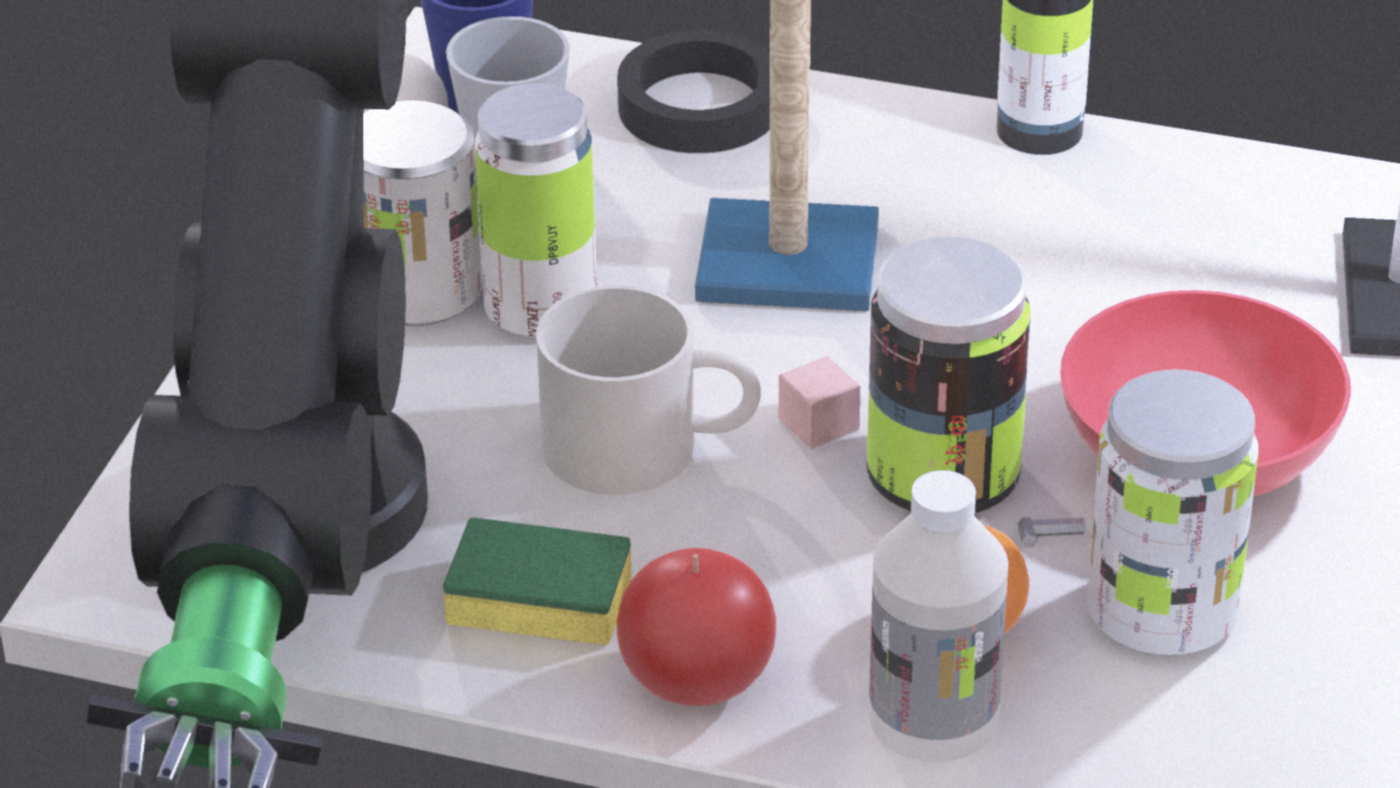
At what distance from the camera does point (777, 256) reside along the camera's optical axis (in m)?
2.05

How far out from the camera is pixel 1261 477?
184.7cm

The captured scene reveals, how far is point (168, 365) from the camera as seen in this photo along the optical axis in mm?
3083

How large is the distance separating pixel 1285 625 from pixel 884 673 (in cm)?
23.2

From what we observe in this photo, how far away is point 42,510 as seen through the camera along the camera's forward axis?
293.3 centimetres

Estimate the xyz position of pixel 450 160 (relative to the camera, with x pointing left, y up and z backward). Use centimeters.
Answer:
(13.8, 12.9, -196.7)

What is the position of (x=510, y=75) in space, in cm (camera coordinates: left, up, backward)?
(11.4, 19.2, -214.0)

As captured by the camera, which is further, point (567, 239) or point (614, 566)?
point (567, 239)

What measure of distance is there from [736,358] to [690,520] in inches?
3.54

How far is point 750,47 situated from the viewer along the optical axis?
86.89 inches

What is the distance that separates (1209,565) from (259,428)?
0.47 metres

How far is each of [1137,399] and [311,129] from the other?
0.43m

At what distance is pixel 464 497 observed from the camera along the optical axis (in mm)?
1910

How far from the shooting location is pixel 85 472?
116.95 inches

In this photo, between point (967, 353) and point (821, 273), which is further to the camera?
point (821, 273)

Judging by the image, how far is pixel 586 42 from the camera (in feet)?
7.40

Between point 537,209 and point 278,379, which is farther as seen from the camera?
point 537,209
